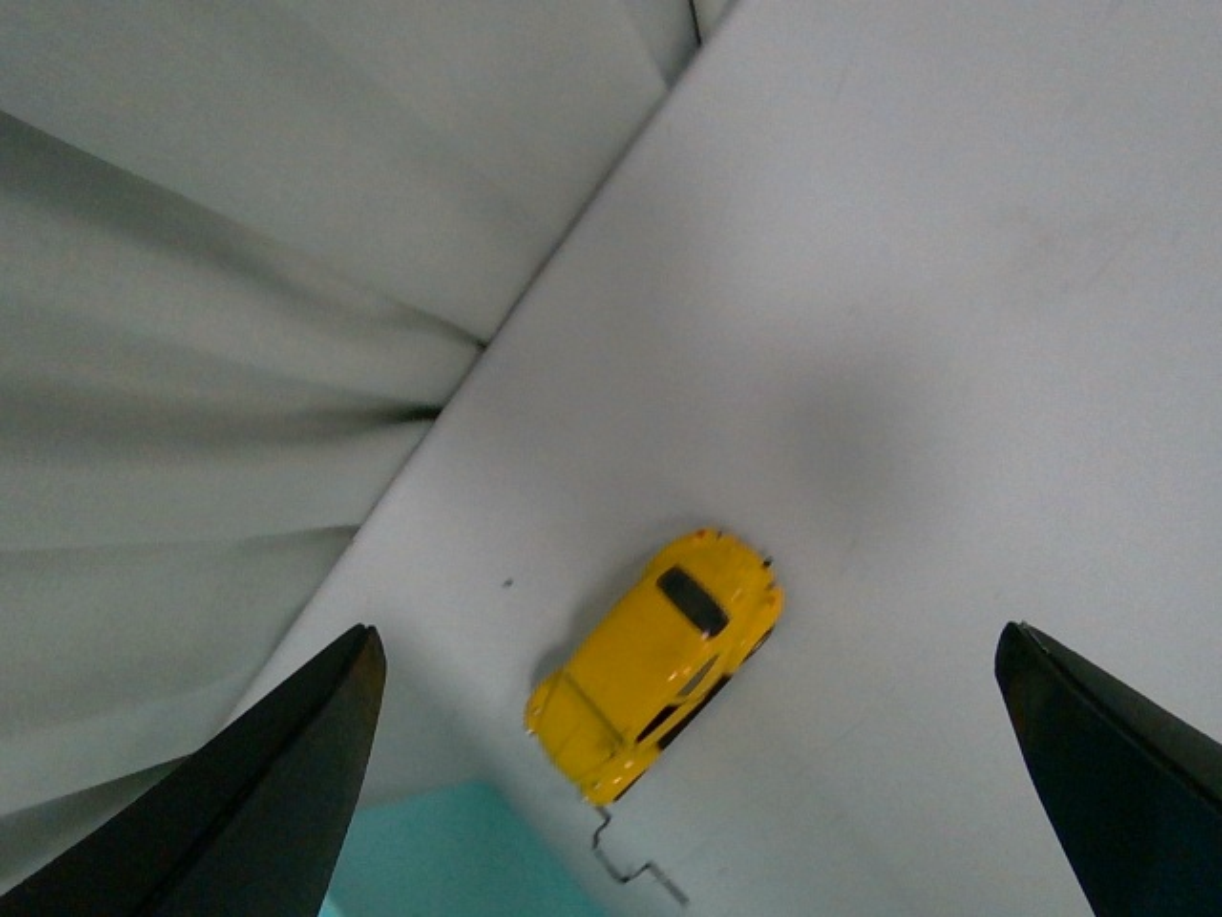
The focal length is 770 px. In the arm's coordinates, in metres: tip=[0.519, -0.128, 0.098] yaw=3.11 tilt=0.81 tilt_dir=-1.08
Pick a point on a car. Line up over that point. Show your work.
Car: at (707, 602)
Spot straight below the gripper: (868, 610)
Offset right in the picture ~ -0.044 m
Offset up in the picture ~ 0.003 m
Picture right, in the arm's axes = (cos(yaw), sin(yaw)) = (cos(3.11), sin(3.11)) = (-1.000, 0.032)
Picture up, in the arm's axes = (-sin(yaw), cos(yaw)) = (-0.032, -1.000)
Move = offset right * picture right + offset up * picture up = -0.044 * (-1.000, 0.032) + 0.003 * (-0.032, -1.000) = (0.044, -0.004) m
New position = tip + move = (0.519, -0.128) + (0.044, -0.004) = (0.563, -0.132) m
Length of the move = sqrt(0.044**2 + (-0.004)**2) = 0.044 m
Lined up to begin with (within 0.02 m)? 0.044 >= 0.02, so no
